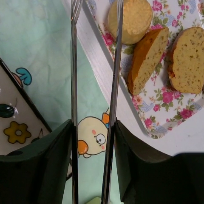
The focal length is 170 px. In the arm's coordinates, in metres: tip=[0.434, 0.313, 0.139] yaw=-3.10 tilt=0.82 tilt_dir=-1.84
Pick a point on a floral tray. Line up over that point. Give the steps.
Floral tray: at (168, 100)
Going straight down, the gripper lands at: (72, 106)
Gap right in the image ≈ 0.178 m
Gap up in the image ≈ 0.008 m
Image right, in the arm's axes = (cos(yaw), sin(yaw)) = (cos(-3.10), sin(-3.10)) = (-0.999, -0.042)
Image up, in the arm's axes = (-sin(yaw), cos(yaw)) = (0.042, -0.999)
Move = gap right × image right + gap up × image up = 0.178 × (-0.999, -0.042) + 0.008 × (0.042, -0.999) = (-0.177, -0.015) m
New position = tip + move = (0.434, 0.313) + (-0.177, -0.015) = (0.257, 0.298) m
Length of the move = √((-0.177)² + (-0.015)²) = 0.178 m
Lined up before the move (within 0.02 m)? 0.178 ≥ 0.02, so no
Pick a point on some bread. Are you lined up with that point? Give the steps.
Bread: at (132, 19)
Going straight down, the gripper lands at: (72, 106)
Gap right in the image ≈ 0.074 m
Gap up in the image ≈ 0.123 m
Image right, in the arm's axes = (cos(yaw), sin(yaw)) = (cos(-3.10), sin(-3.10)) = (-0.999, -0.042)
Image up, in the arm's axes = (-sin(yaw), cos(yaw)) = (0.042, -0.999)
Move = gap right × image right + gap up × image up = 0.074 × (-0.999, -0.042) + 0.123 × (0.042, -0.999) = (-0.069, -0.126) m
New position = tip + move = (0.434, 0.313) + (-0.069, -0.126) = (0.365, 0.187) m
Length of the move = √((-0.069)² + (-0.126)²) = 0.144 m
Lined up (within 0.02 m)? 0.144 ≥ 0.02, so no
